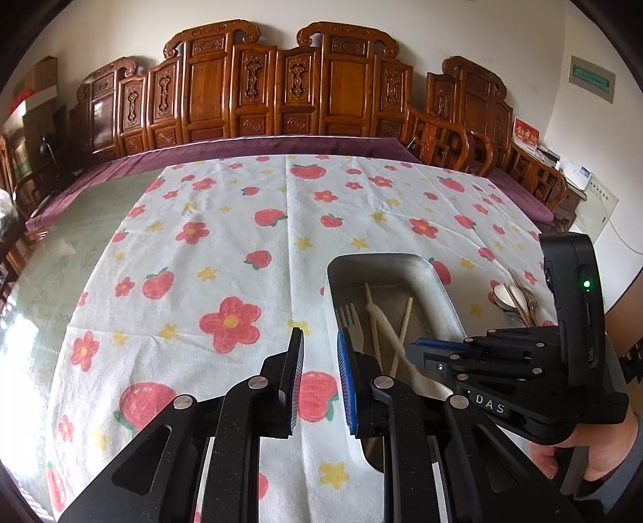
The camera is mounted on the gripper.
1. Depth estimate for the flowered tablecloth @ (225,250), please. Use centimetres.
Along the camera's viewing axis, the flowered tablecloth @ (225,250) is 32.4 centimeters out.
2. When you look at this picture and think about how far things are from the camera, which would you say is nearer, pixel (169,216) or pixel (272,418)?
From the camera's viewpoint, the closer of pixel (169,216) and pixel (272,418) is pixel (272,418).
3. Calculate the distance from the flowered tablecloth @ (225,250) to pixel (464,293). Use centimetres.
The actual distance between the flowered tablecloth @ (225,250) and pixel (464,293) is close to 33.9 centimeters.
